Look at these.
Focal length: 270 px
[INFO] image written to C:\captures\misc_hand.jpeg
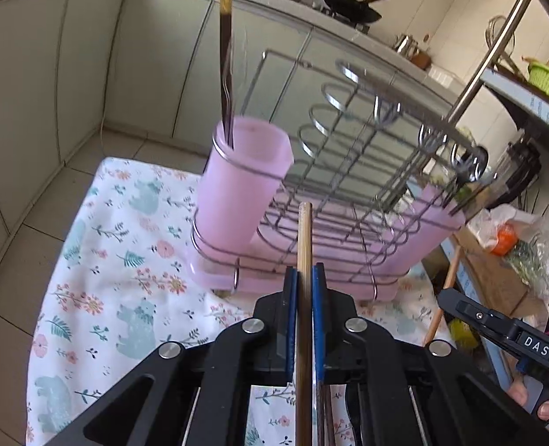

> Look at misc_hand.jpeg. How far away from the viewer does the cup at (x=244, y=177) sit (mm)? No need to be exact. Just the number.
181
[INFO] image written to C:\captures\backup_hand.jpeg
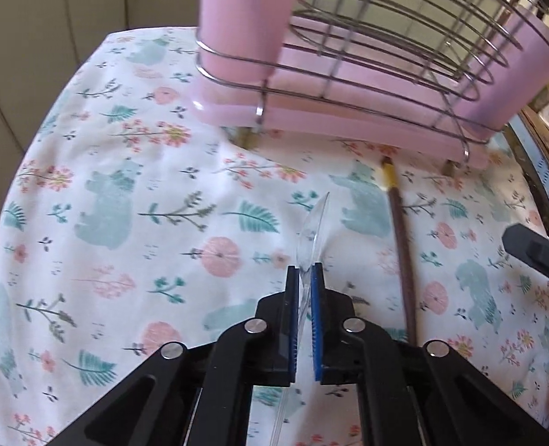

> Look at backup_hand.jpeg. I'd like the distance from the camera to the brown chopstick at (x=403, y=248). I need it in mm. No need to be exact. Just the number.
159
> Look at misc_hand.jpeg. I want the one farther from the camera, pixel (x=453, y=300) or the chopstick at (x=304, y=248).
pixel (x=453, y=300)
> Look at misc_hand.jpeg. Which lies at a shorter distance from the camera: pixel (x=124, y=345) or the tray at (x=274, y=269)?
pixel (x=124, y=345)
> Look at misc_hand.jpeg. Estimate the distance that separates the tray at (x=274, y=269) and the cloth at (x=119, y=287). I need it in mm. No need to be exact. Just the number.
162
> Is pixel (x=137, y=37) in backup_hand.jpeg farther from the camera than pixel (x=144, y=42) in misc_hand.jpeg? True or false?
false
